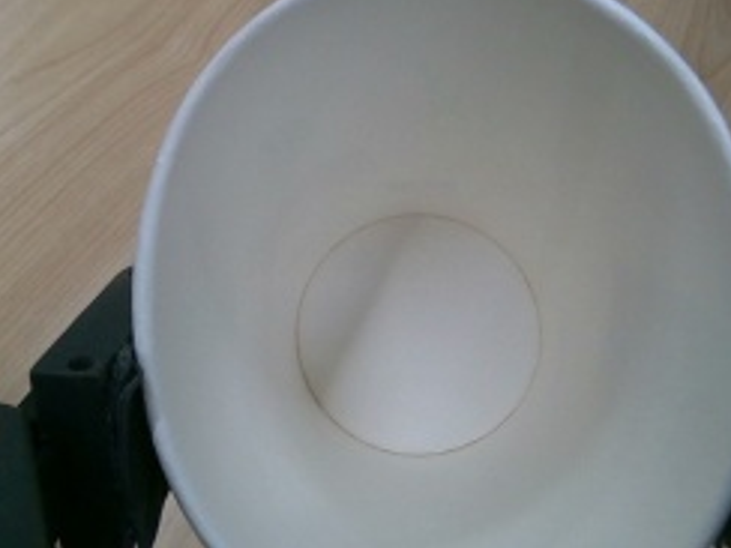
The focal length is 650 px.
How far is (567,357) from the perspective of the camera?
11.0cm

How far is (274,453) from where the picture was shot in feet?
0.297

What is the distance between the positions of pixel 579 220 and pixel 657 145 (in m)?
0.020

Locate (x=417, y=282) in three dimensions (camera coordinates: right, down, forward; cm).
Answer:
(1.0, 0.2, 13.3)

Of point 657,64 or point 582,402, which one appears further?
point 582,402

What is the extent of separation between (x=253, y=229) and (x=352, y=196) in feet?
0.097

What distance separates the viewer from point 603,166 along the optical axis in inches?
3.59

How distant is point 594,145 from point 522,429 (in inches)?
1.92

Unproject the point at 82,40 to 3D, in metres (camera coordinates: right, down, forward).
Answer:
(-0.111, -0.091, 0.251)

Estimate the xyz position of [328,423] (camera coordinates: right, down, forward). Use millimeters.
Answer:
(-7, 28, 122)

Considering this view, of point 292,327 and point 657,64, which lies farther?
point 292,327

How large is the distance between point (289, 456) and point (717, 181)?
6.6cm

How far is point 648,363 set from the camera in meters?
0.088

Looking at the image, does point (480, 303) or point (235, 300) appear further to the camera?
point (480, 303)

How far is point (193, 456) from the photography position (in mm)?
74

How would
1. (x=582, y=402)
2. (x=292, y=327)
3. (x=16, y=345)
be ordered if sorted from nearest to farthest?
(x=582, y=402) < (x=292, y=327) < (x=16, y=345)

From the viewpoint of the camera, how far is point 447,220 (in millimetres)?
132

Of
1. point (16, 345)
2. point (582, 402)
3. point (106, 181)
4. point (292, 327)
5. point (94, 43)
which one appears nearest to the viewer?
point (582, 402)

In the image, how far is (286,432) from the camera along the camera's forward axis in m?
0.099

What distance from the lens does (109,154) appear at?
23.0 centimetres

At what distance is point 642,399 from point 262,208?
0.193ft

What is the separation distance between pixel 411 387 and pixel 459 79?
0.203 ft

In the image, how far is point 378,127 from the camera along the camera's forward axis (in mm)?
102
